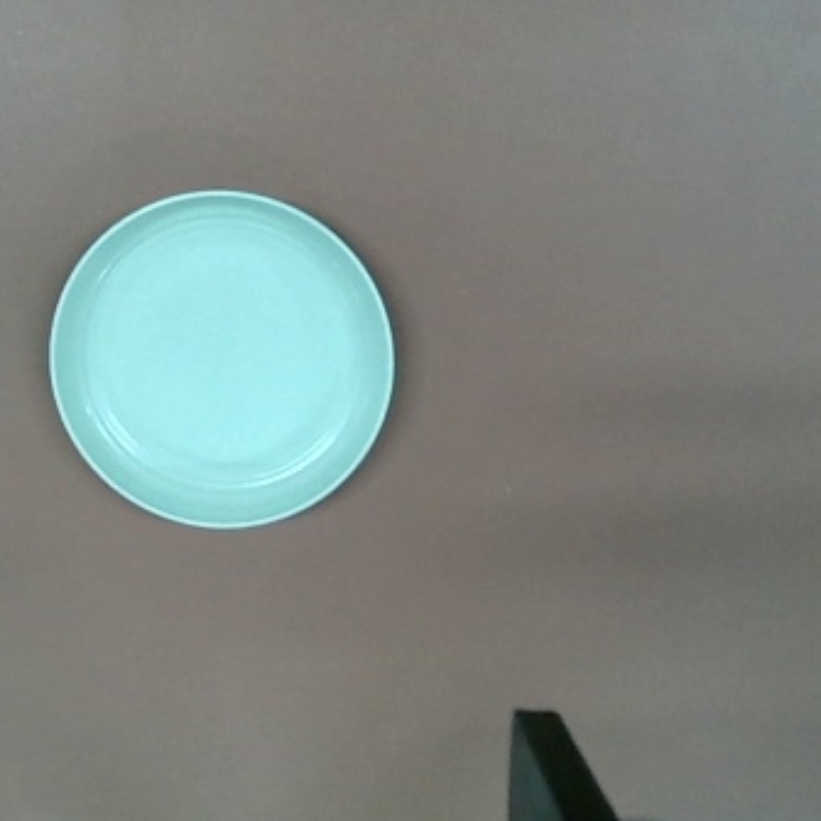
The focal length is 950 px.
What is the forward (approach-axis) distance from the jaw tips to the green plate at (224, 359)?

406 mm

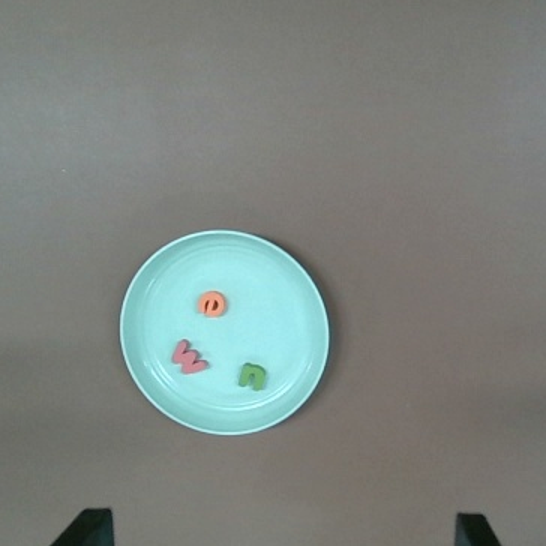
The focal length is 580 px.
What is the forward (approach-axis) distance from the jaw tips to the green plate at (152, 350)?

405 mm

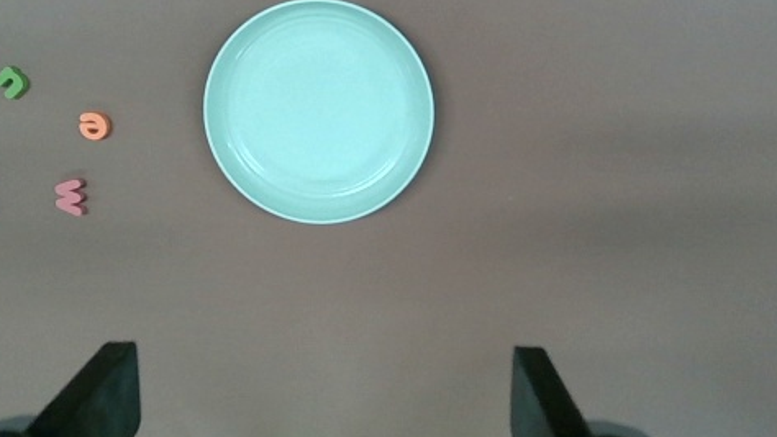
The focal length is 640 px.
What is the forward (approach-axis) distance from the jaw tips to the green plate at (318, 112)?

406 mm

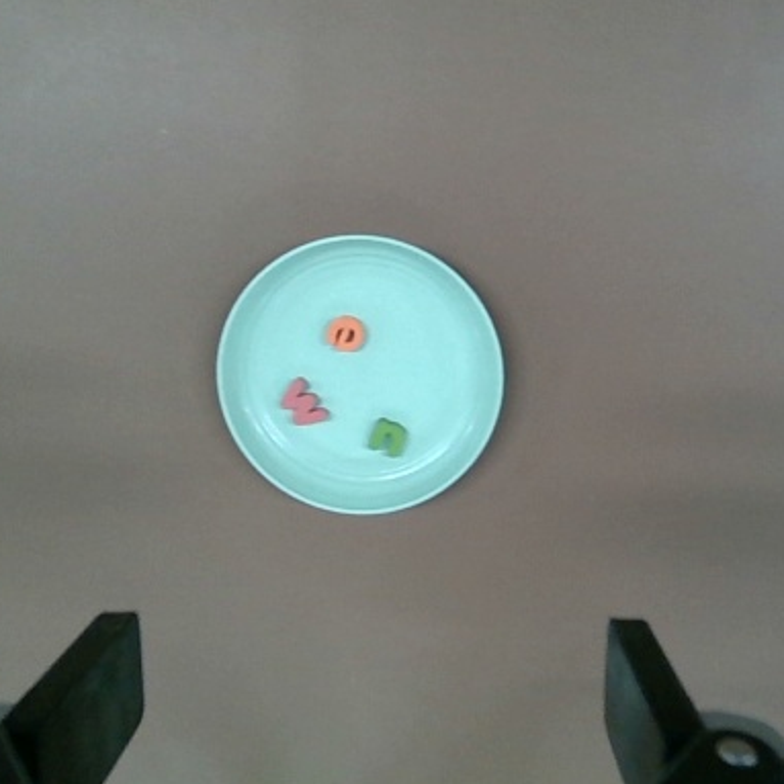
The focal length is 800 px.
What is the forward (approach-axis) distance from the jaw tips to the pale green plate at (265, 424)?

407 mm

